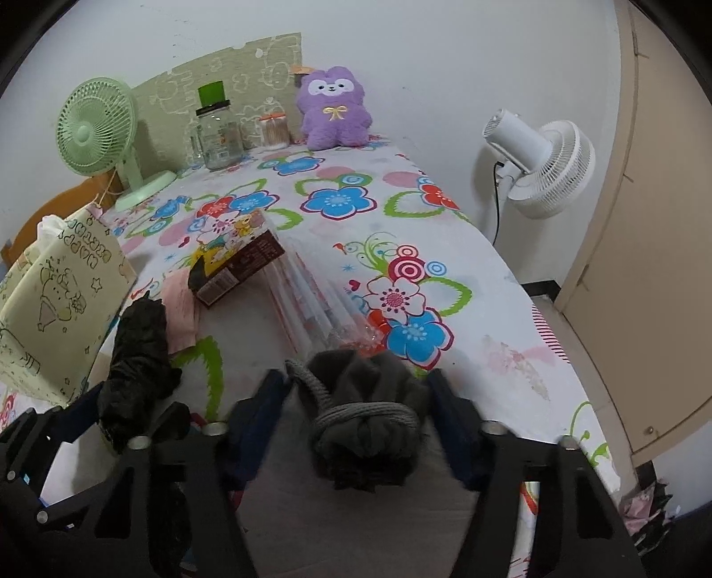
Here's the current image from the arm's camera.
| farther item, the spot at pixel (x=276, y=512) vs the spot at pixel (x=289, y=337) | spot at pixel (x=289, y=337) |
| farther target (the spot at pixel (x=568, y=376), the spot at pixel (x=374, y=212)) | spot at pixel (x=374, y=212) |
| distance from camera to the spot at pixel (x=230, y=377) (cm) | 14.2 |
